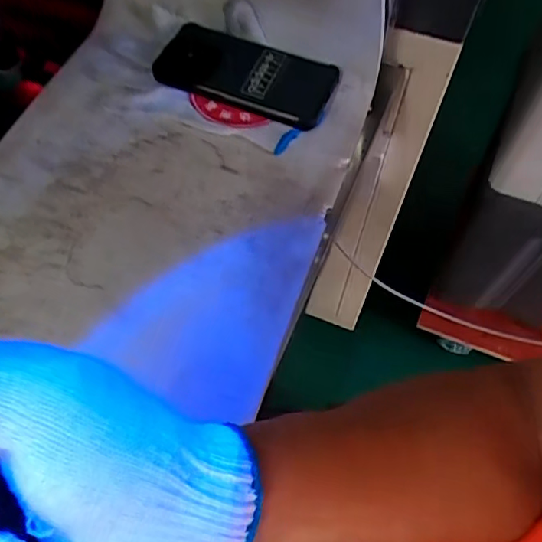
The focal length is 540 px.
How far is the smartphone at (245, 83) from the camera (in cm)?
50.0
